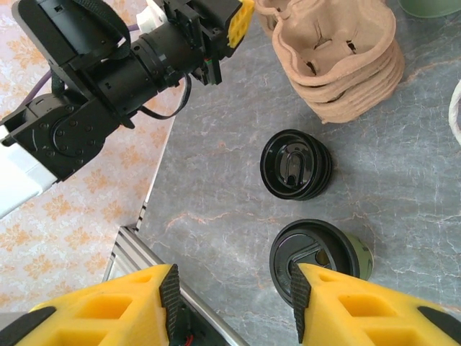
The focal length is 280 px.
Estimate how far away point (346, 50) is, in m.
0.307
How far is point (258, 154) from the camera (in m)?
0.471
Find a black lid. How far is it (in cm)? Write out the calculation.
Location: (312, 241)
Opposite edges: (271, 273), (346, 239)
Apparent size = √((346 - 271)² + (273 - 239)²) = 82 px
Physical size ≈ 8.3 cm
Distance = focal length · physical size / apparent size = 280 · 8.3 / 82 = 28.3 cm
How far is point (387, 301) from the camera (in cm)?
6.5
